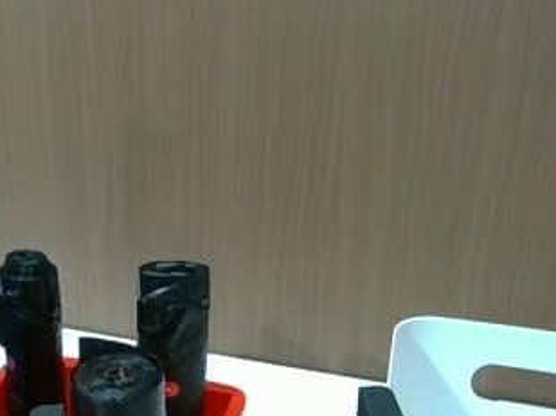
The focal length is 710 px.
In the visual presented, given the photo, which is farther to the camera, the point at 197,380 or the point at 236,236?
the point at 236,236

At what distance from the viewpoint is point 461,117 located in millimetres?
536

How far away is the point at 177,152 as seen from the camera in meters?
0.598

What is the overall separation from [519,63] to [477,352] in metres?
0.201

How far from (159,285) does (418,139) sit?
0.237m

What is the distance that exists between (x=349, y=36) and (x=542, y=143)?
0.157 meters

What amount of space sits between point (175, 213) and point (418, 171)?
8.19 inches

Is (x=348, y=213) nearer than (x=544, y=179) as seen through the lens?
No

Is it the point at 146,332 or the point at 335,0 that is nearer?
the point at 146,332

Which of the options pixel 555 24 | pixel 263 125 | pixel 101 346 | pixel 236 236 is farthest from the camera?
pixel 236 236

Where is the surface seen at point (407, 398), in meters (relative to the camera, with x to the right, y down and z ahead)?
(0.086, 0.129, 0.494)

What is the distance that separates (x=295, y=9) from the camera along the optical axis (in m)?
0.539

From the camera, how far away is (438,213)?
22.27 inches

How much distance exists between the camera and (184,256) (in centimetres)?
63.0

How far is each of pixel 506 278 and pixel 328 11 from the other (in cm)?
24.6

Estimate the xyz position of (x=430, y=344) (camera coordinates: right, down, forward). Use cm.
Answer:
(10.2, 9.2, 49.4)

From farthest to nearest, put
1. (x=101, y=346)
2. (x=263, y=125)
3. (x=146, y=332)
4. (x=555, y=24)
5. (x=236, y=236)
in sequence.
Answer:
(x=236, y=236) > (x=263, y=125) > (x=555, y=24) > (x=146, y=332) > (x=101, y=346)

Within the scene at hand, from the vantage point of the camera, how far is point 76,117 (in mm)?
607

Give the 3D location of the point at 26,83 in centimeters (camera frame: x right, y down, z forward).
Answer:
(-22.3, -11.0, 60.6)

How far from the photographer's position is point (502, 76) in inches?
20.45

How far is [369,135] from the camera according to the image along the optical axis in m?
0.557

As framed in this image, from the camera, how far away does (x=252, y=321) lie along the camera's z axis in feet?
2.095

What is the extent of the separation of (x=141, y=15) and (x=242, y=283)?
24.5cm
